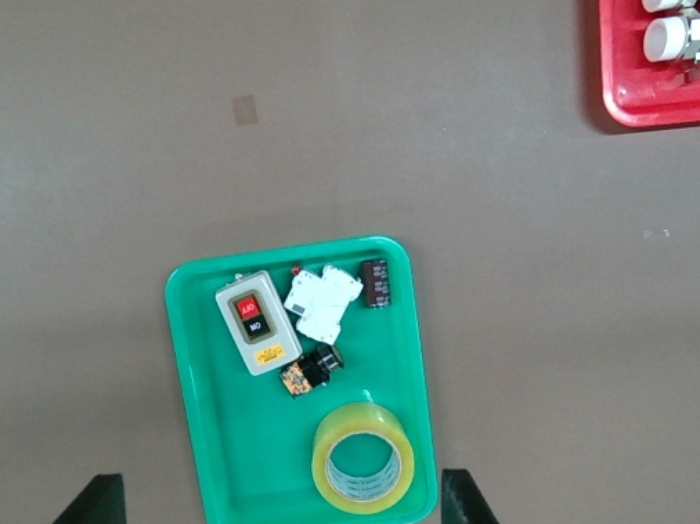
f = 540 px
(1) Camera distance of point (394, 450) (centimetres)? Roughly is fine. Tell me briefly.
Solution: Point (394, 450) sits about 56 cm away.
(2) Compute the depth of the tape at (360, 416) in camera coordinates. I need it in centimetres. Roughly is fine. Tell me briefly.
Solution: Depth: 57 cm.
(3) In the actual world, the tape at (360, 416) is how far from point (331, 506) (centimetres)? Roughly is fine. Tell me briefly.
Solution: My estimate is 13 cm.
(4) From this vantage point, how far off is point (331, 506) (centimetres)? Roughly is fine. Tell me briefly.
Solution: I'd estimate 61 cm.
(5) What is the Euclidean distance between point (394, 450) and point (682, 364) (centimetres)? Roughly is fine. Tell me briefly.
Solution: Estimated: 35 cm.
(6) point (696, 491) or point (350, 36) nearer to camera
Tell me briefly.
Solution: point (350, 36)
